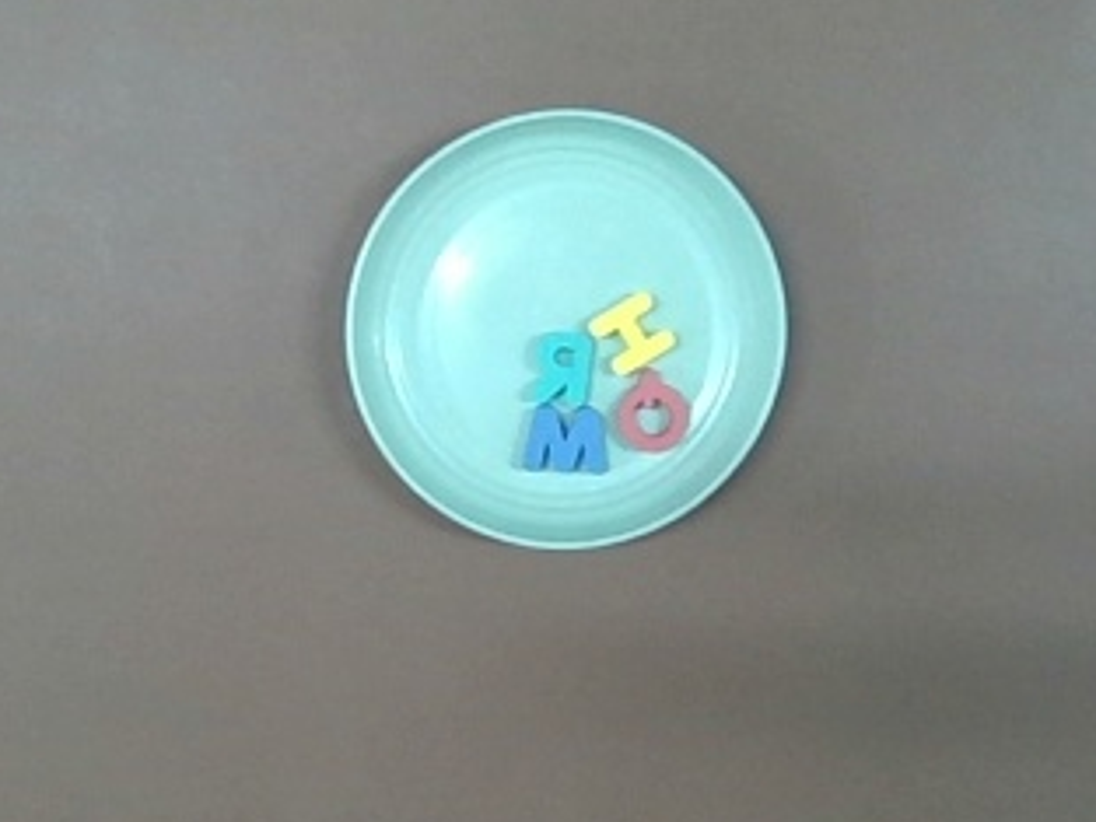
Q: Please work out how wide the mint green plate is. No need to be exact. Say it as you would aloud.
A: two hundred one millimetres
